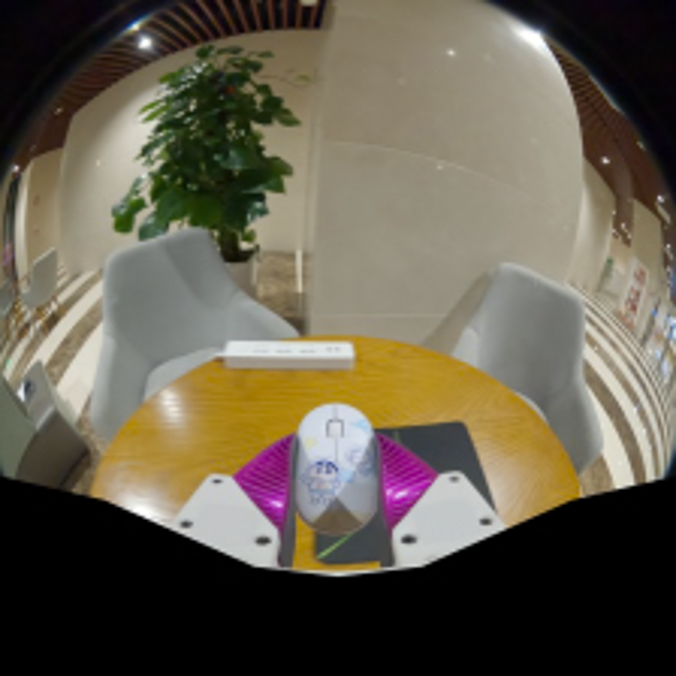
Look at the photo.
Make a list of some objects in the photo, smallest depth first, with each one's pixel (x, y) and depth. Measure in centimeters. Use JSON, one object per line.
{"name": "black mouse pad", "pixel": [445, 448], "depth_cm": 35.0}
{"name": "white power strip", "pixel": [236, 354], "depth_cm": 45.0}
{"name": "gray chair", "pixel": [170, 303], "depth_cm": 85.3}
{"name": "gray chair", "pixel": [526, 330], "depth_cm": 85.8}

